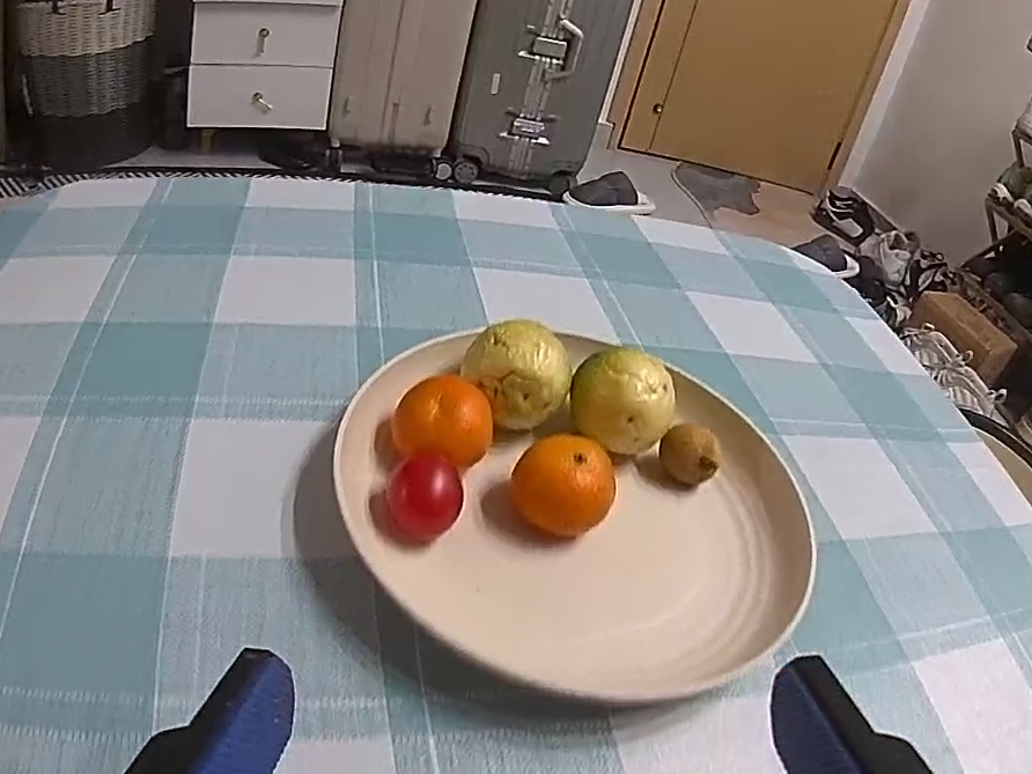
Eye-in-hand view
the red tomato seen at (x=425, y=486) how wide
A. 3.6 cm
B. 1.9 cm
A. 3.6 cm
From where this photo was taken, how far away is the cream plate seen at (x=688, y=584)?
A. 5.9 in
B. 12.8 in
B. 12.8 in
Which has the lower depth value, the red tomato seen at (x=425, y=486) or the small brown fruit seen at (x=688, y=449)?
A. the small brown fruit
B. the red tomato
B. the red tomato
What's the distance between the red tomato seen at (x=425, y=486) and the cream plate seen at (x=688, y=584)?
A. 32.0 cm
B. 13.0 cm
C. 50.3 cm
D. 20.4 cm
B. 13.0 cm
